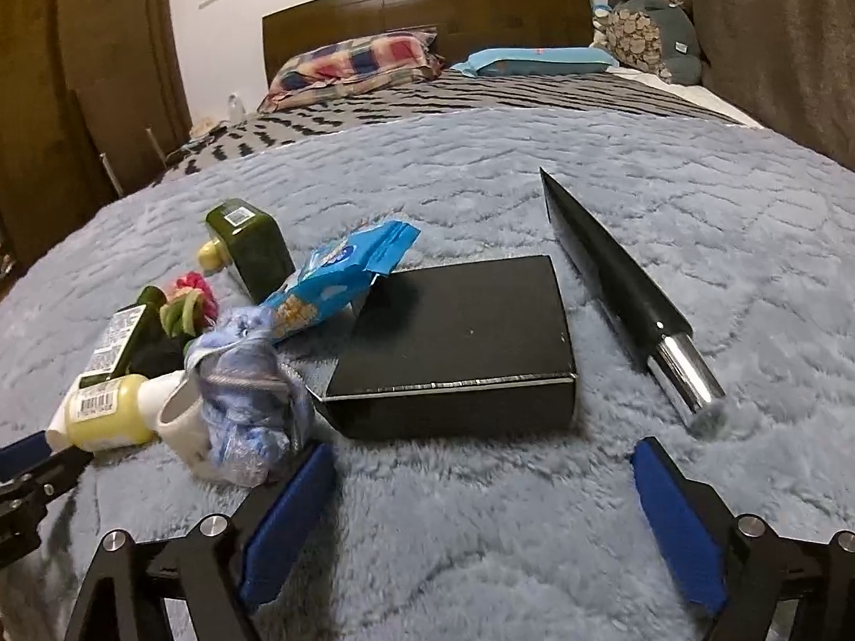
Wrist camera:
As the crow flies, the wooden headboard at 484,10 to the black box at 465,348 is 1798 millimeters.
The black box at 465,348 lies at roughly 114 millimeters from the camera.
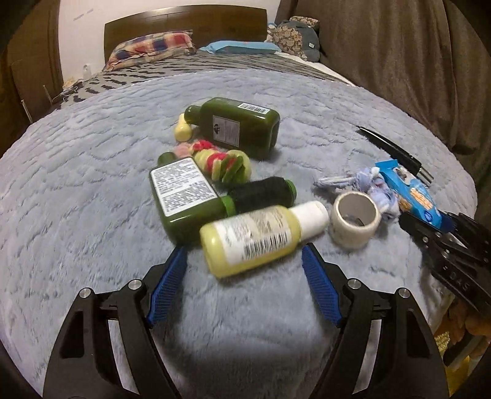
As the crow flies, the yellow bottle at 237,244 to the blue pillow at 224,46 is 1408 millimeters.
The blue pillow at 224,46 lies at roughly 994 millimeters from the camera.
